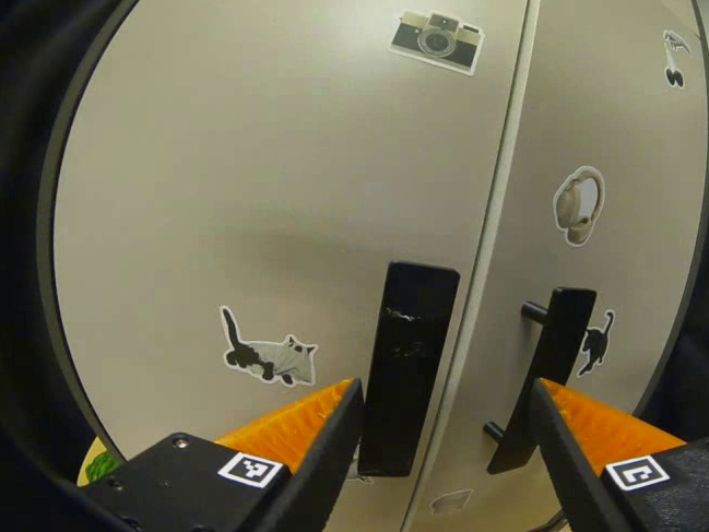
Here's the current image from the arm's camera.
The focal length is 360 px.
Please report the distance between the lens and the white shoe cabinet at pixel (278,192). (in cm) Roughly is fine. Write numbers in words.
fifteen centimetres
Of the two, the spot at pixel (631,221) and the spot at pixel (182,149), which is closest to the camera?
the spot at pixel (182,149)
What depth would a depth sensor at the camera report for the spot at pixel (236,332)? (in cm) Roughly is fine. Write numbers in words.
sixteen centimetres
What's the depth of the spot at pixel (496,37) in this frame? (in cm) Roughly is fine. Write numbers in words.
fourteen centimetres
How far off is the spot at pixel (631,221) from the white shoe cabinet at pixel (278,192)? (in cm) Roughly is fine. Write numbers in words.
twenty-two centimetres
